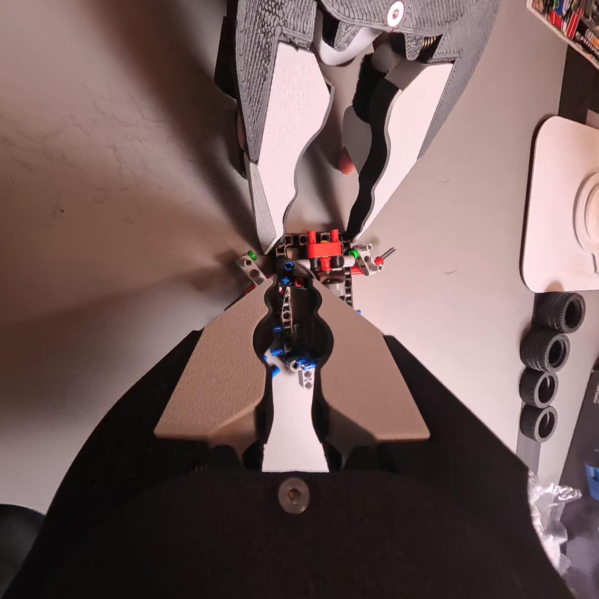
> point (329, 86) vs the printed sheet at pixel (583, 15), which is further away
the printed sheet at pixel (583, 15)
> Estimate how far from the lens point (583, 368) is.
34.2 cm
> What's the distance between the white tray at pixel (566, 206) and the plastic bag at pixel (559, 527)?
37.9 cm
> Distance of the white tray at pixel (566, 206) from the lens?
28.8 cm
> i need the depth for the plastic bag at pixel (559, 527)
32.8 cm
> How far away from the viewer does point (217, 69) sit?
11.8 cm
